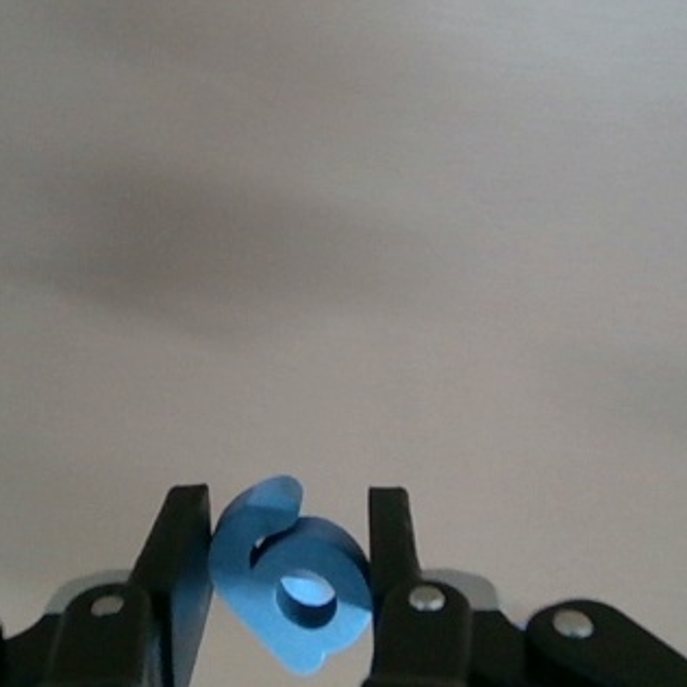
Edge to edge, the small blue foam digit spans 32 mm.
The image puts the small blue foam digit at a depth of 145 mm.
